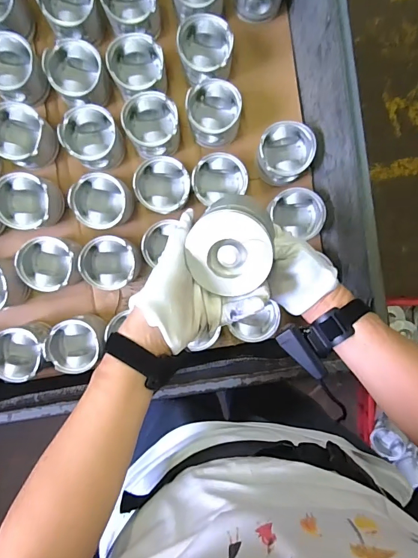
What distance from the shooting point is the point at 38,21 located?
711 millimetres

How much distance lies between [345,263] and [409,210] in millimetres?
750

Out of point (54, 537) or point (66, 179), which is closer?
point (54, 537)

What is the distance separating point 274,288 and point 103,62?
48.5cm

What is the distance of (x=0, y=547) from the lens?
0.298 m

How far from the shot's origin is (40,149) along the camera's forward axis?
671 millimetres

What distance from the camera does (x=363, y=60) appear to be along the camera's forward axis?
3.887 feet

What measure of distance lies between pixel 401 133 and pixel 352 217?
82.7cm

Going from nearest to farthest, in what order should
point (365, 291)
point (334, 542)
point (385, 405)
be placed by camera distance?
point (334, 542) → point (385, 405) → point (365, 291)

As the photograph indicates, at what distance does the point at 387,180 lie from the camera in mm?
1233

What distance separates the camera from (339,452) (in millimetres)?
375

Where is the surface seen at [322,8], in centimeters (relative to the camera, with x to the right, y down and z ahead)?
(17.1, -40.7, 57.9)

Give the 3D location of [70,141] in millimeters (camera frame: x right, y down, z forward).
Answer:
(-240, -238, 677)

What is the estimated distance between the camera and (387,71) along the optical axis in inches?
46.92

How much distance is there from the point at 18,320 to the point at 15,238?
156 millimetres

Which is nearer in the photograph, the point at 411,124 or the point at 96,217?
the point at 96,217

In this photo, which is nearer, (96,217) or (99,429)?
(99,429)

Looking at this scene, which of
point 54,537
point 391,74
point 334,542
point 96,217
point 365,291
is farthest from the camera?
point 391,74

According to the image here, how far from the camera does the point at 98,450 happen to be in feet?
1.072

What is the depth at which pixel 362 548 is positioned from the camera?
0.216 m

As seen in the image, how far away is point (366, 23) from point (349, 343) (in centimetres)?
120.9

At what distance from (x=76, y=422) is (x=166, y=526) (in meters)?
0.116

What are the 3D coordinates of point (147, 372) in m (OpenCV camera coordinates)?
(-0.057, 0.087, 0.363)
